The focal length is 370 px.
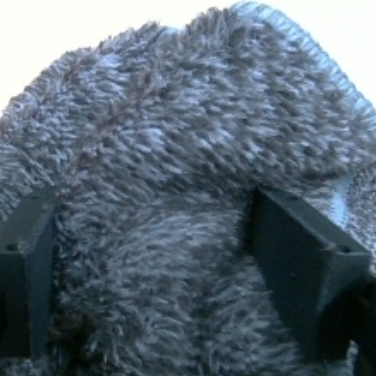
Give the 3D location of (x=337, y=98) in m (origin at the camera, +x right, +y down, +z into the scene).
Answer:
(0.036, -0.022, 0.098)

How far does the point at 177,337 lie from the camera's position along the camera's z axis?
0.283 feet

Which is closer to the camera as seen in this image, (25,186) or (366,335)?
(366,335)

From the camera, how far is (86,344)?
8.5cm

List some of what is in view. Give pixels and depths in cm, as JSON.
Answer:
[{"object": "cloth", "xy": [174, 155], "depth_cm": 9.1}]

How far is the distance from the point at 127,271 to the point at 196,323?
20 millimetres

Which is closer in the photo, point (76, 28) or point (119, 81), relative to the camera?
point (119, 81)

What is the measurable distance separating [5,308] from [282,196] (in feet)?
0.217

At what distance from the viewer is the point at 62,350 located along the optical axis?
84 mm

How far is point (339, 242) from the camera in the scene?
7.5cm

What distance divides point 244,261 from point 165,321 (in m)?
0.025

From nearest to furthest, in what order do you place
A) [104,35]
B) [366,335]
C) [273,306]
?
[366,335] < [273,306] < [104,35]

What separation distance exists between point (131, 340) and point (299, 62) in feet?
0.252

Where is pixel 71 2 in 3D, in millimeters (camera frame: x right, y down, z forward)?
(-61, -97, 186)

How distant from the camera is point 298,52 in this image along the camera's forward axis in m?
0.095

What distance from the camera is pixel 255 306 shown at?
90mm

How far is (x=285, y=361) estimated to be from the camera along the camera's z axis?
3.35 inches

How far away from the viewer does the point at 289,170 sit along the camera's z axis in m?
0.098
